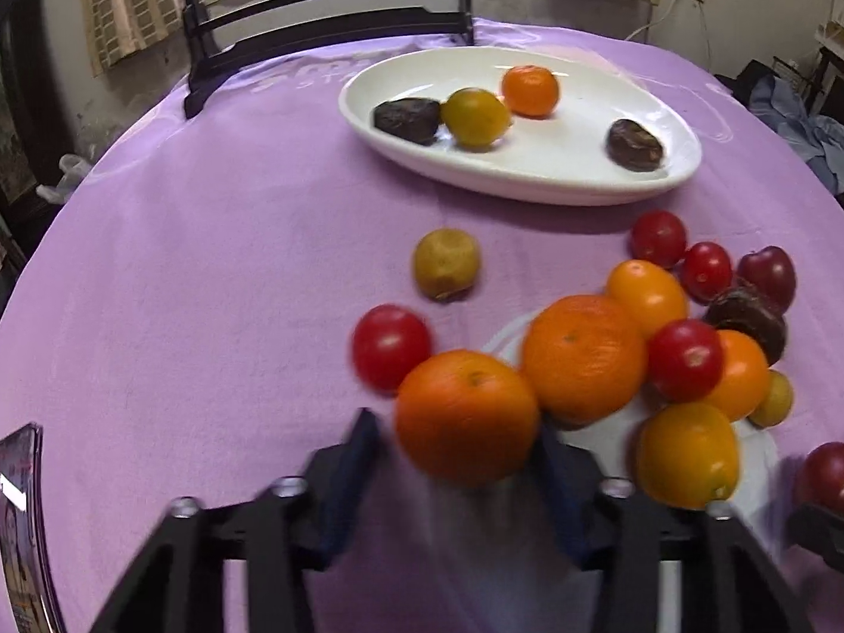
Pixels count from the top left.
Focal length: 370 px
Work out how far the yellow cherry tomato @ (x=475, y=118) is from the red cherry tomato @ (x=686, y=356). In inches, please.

6.6 in

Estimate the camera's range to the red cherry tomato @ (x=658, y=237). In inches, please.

6.0 in

